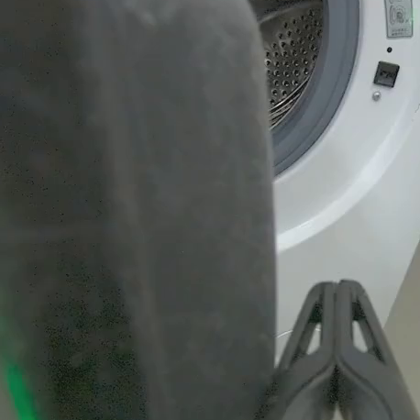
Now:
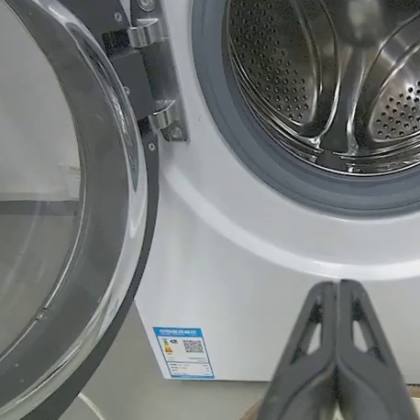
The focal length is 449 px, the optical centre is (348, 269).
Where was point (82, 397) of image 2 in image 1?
out of view
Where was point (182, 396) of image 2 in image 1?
out of view
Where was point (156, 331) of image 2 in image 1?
out of view
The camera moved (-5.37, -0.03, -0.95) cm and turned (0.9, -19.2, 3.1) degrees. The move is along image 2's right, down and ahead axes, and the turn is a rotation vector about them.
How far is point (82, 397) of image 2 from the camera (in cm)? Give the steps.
Match in image 1: out of view, so can't triangulate
Depth by eye ≈ 69.1 cm
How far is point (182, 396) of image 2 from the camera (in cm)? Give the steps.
Match in image 1: out of view, so can't triangulate
Depth by eye ≈ 70.4 cm
